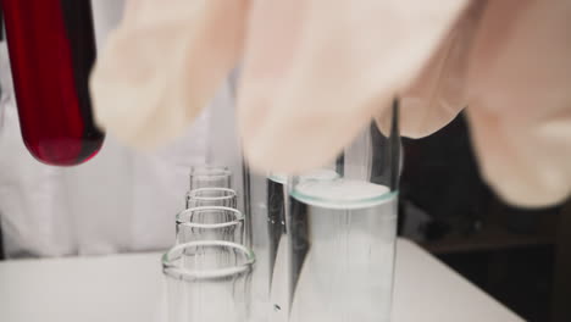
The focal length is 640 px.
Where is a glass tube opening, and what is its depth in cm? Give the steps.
Position in the image: (201, 260)
Endpoints: (162, 262), (254, 257)
Apparent size = sqrt((254 - 162)^2 + (262 - 257)^2) = 92 px
Real size ≈ 1.8 cm
Distance from the camera = focal length * real size / apparent size = 640 * 1.8 / 92 = 12.5 cm
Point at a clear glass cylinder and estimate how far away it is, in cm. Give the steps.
Position in the image: (210, 225)
Endpoints: (177, 225), (243, 225)
Apparent size = 243 - 177 = 66 px
Real size ≈ 1.5 cm
Distance from the camera = focal length * real size / apparent size = 640 * 1.5 / 66 = 14.5 cm
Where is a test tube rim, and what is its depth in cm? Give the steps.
Position in the image: (206, 273)
Endpoints: (162, 265), (255, 259)
Apparent size = sqrt((255 - 162)^2 + (265 - 259)^2) = 93 px
Real size ≈ 1.7 cm
Distance from the camera = focal length * real size / apparent size = 640 * 1.7 / 93 = 11.7 cm
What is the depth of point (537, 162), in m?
0.091
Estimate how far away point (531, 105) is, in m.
0.092
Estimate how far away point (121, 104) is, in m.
0.095
